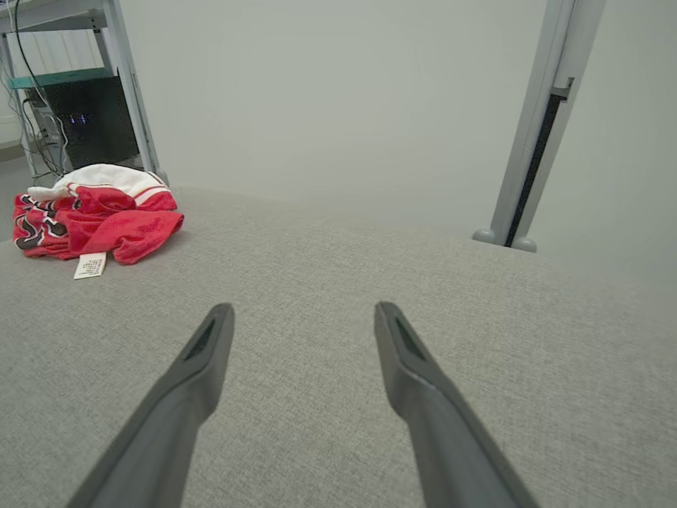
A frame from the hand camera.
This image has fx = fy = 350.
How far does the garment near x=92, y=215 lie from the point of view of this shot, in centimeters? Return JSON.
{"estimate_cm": 33.5}
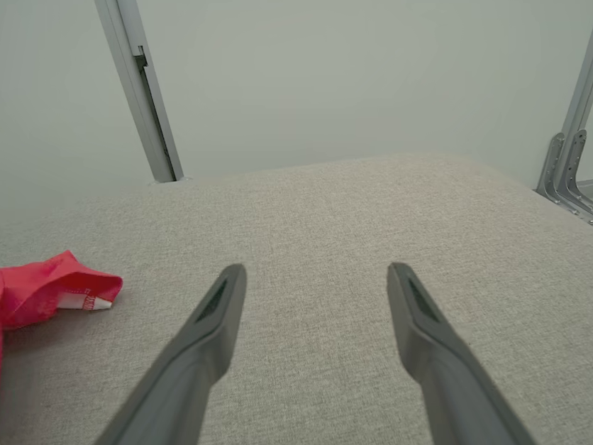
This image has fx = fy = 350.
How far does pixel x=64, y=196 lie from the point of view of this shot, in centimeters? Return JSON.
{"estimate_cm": 78.8}
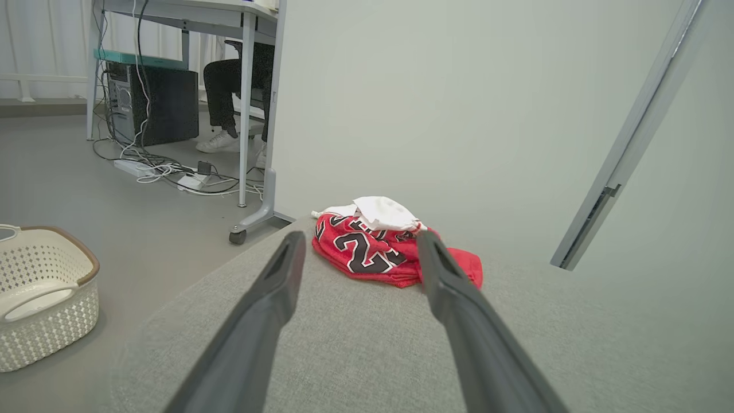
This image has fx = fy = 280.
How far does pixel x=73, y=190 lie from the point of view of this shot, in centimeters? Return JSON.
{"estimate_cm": 116.7}
